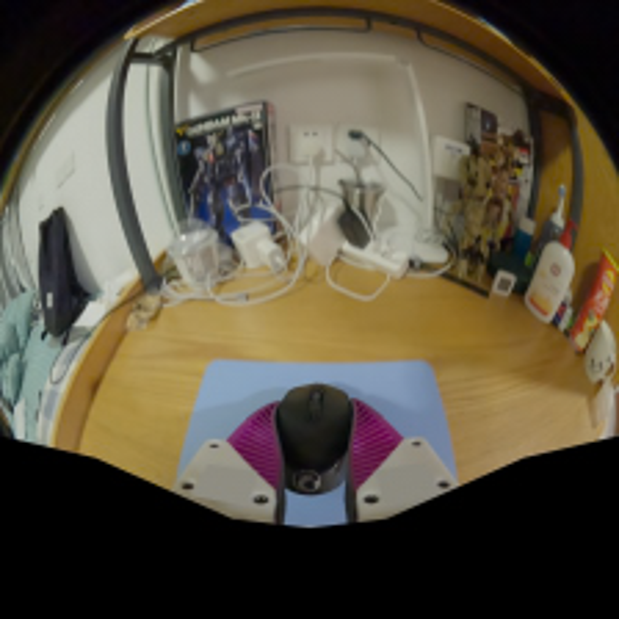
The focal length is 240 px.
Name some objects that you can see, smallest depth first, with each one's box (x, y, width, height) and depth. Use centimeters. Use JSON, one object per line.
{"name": "blue mouse pad", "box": [177, 359, 279, 169], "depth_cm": 22.8}
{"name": "clear plastic cup", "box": [169, 218, 49, 69], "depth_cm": 34.7}
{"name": "Gundam model box", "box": [177, 102, 99, 141], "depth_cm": 35.4}
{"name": "white power strip", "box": [340, 240, 69, 39], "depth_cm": 36.5}
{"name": "white cable", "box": [163, 191, 133, 116], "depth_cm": 37.4}
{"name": "white charger adapter", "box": [298, 202, 47, 63], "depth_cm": 37.7}
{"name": "white wall socket", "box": [290, 124, 44, 39], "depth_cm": 39.7}
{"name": "white wall socket", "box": [334, 124, 45, 39], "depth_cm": 39.7}
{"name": "white charger adapter", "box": [232, 221, 55, 53], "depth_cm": 40.5}
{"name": "white cable", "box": [293, 158, 22, 77], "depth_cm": 49.9}

